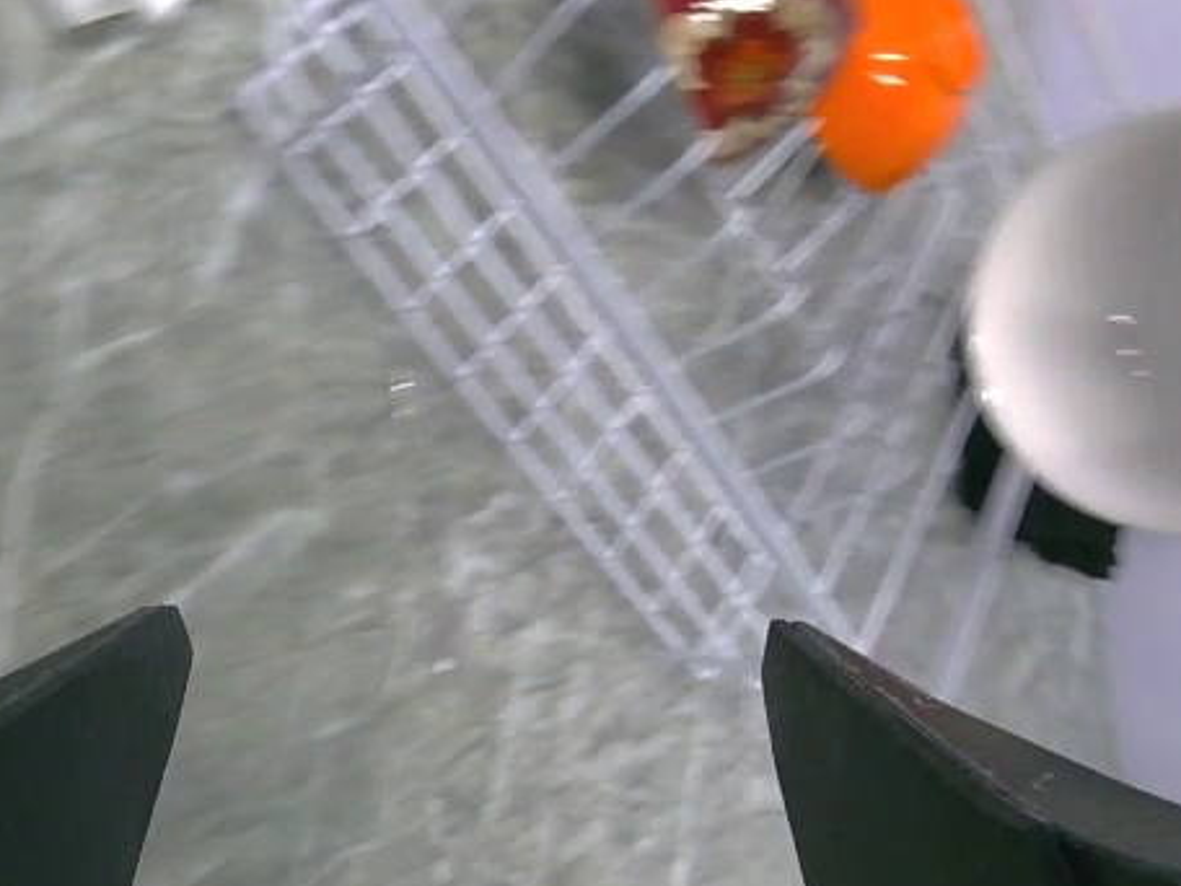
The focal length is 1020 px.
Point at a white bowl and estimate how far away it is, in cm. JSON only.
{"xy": [1156, 291], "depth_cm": 30.1}
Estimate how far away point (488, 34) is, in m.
0.400
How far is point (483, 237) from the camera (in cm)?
38.5
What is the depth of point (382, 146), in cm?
36.2
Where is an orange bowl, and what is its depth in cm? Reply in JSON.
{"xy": [910, 71], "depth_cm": 47.2}
